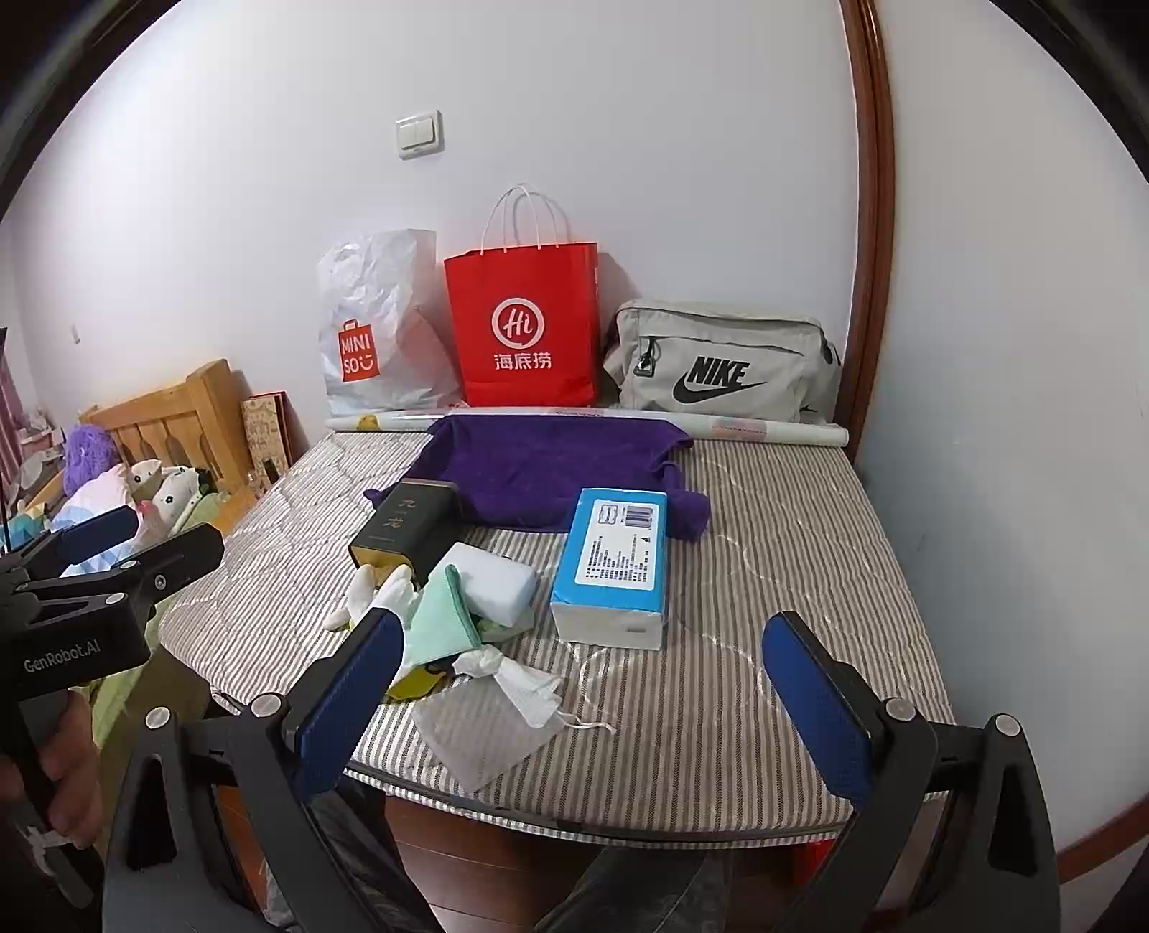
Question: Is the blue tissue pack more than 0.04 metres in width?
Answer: Yes

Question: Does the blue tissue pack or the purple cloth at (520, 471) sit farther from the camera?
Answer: It's the purple cloth.

